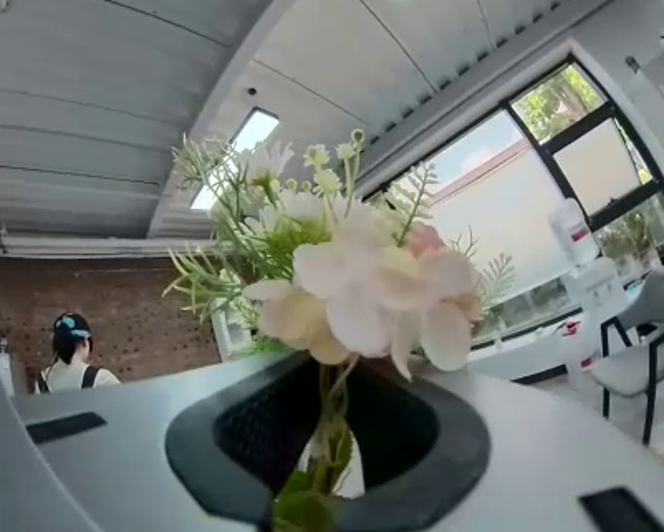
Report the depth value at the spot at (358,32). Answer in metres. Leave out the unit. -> 1.250
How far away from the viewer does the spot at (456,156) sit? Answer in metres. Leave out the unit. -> 2.462
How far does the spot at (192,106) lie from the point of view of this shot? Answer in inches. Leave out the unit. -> 57.0
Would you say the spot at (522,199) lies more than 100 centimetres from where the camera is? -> yes
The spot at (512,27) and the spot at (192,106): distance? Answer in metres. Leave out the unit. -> 2.843
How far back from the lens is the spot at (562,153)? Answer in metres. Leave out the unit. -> 1.701
